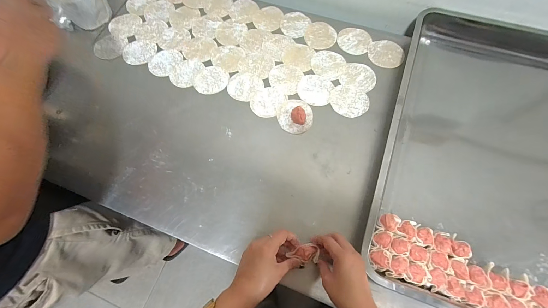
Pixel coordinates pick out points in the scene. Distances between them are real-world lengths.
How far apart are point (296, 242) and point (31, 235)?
47.4 cm

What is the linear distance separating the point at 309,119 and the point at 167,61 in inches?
14.35

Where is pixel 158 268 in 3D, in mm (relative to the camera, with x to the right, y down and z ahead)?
(-528, 524, 1149)

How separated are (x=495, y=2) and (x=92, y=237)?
1.01 metres

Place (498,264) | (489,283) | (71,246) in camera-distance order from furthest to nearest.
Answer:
(71,246)
(498,264)
(489,283)

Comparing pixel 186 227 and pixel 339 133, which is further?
pixel 339 133

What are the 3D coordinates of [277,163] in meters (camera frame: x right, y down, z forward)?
(0.007, 0.020, 0.504)

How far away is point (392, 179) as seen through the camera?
0.47 meters

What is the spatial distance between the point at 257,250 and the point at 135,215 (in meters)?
0.26

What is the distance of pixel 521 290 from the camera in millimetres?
377

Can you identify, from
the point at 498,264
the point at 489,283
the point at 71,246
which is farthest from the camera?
the point at 71,246

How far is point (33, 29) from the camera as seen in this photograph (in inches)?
16.97

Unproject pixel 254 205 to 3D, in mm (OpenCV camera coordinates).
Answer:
(-38, 98, 477)

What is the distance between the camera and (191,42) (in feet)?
2.01

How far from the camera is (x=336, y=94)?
54.6 centimetres

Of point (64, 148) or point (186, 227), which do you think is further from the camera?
point (64, 148)

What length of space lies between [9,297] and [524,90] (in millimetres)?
1172

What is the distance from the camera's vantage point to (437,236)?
1.349ft

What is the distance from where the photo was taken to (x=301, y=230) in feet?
1.48

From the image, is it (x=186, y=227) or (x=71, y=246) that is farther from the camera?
(x=71, y=246)

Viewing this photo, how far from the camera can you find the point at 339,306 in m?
0.34

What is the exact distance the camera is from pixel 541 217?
0.45m

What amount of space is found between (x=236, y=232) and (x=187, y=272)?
2.727ft
